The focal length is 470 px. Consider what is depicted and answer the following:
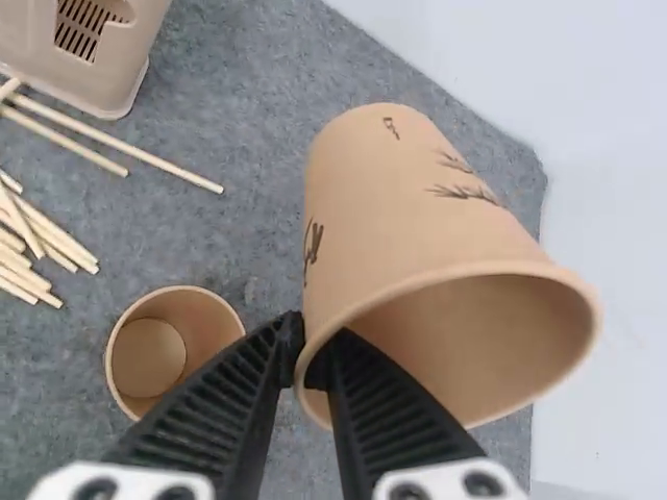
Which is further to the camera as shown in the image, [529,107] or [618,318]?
[529,107]

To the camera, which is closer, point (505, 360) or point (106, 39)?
point (505, 360)

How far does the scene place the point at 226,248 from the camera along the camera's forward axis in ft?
1.21

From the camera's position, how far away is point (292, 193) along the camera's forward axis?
41.5 centimetres

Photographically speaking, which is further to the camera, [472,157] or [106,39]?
[472,157]

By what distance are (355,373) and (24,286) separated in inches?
10.50

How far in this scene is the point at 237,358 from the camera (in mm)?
109

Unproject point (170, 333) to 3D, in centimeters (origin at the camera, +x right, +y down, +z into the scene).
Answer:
(-12.1, 5.8, 32.9)

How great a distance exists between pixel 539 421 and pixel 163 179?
19.00 inches

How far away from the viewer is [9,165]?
0.30 meters

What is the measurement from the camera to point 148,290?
0.33 metres

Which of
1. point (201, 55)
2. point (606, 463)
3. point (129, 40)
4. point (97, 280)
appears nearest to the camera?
point (129, 40)

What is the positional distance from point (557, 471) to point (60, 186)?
0.55 m

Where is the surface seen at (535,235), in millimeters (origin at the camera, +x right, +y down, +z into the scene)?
(250, -19, 616)

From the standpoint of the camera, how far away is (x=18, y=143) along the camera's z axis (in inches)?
11.97

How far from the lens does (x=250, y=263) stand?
379 millimetres

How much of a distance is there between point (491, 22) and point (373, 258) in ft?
1.51

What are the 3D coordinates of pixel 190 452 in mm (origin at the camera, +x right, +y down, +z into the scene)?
(-27, 36, 83)

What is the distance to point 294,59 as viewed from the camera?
1.470 feet

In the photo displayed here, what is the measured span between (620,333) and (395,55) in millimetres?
396

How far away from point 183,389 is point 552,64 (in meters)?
0.55

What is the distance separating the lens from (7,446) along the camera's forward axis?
26.9cm

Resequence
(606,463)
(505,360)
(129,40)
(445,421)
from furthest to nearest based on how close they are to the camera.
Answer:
(606,463) > (129,40) > (505,360) > (445,421)
